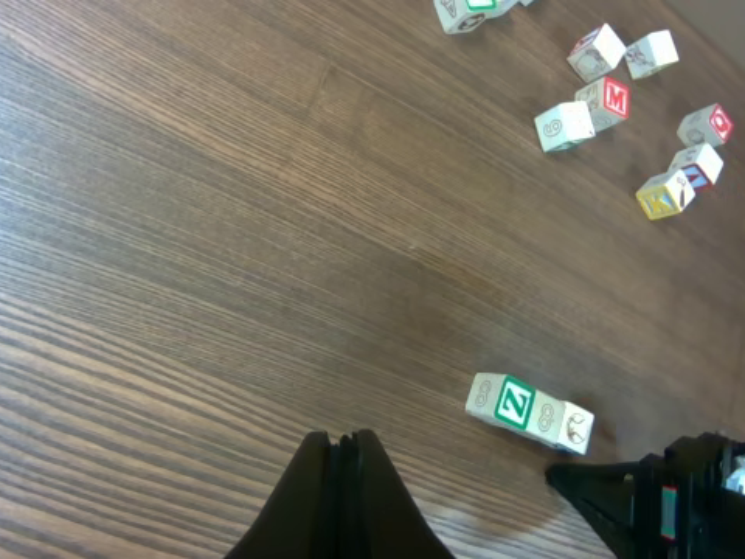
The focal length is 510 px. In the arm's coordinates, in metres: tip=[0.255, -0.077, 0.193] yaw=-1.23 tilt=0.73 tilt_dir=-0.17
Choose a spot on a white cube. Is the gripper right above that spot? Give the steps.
White cube: at (596, 55)
Where the gripper would land: (193, 394)
Offset right in the image: about 0.307 m
Offset up in the image: about 0.276 m
Image right, in the arm's axes = (cos(yaw), sin(yaw)) = (cos(-1.23), sin(-1.23)) = (0.334, -0.942)
Image up, in the arm's axes = (-sin(yaw), cos(yaw)) = (0.942, 0.334)
Move = offset right * image right + offset up * image up = 0.307 * (0.334, -0.942) + 0.276 * (0.942, 0.334) = (0.363, -0.197) m
Target = tip + move = (0.255, -0.077) + (0.363, -0.197) = (0.618, -0.274) m
Distance to move = sqrt(0.363^2 + (-0.197)^2) = 0.413 m
Lined up (within 0.02 m)? 0.413 >= 0.02, so no
